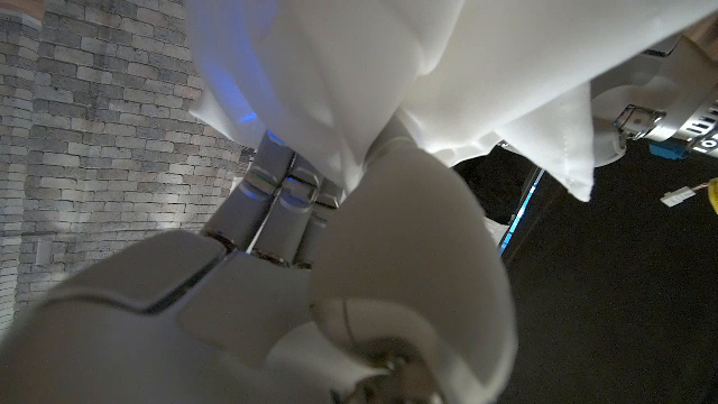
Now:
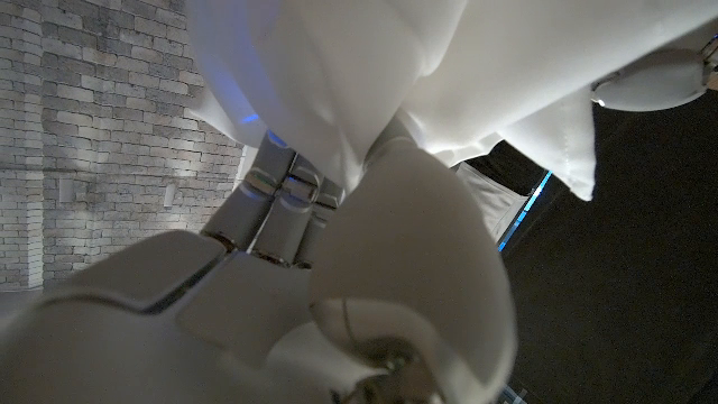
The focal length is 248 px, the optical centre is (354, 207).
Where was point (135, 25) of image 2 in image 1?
[124, 95]
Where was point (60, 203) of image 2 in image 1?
[36, 266]
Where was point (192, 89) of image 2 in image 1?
[178, 146]
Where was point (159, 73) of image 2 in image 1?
[146, 135]
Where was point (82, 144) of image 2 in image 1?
[64, 206]
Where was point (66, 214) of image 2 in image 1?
[42, 277]
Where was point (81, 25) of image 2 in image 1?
[72, 99]
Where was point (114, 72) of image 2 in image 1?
[102, 137]
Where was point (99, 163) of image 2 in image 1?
[80, 223]
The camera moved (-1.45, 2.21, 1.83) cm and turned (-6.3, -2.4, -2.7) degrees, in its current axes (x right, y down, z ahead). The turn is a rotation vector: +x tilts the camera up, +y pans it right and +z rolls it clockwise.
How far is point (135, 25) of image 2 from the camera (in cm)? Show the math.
Same point in image 1: (124, 95)
Lens distortion: small, but non-square pixels can throw off triangulation
Depth ≈ 33.7 cm
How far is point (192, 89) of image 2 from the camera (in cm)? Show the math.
Same point in image 1: (178, 146)
Lens distortion: small, but non-square pixels can throw off triangulation
Depth ≈ 42.2 cm
